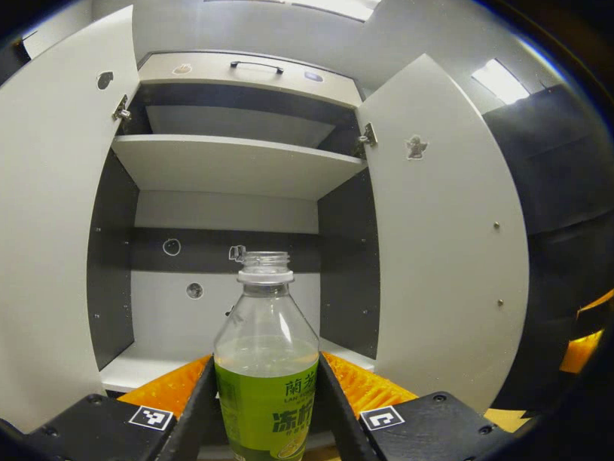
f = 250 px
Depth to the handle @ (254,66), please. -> I'd say 38.1 centimeters.
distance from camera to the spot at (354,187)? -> Roughly 50.4 centimeters from the viewpoint.
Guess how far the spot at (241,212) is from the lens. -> Roughly 56.2 centimeters from the viewpoint.
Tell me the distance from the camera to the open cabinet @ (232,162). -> About 41.7 centimeters.
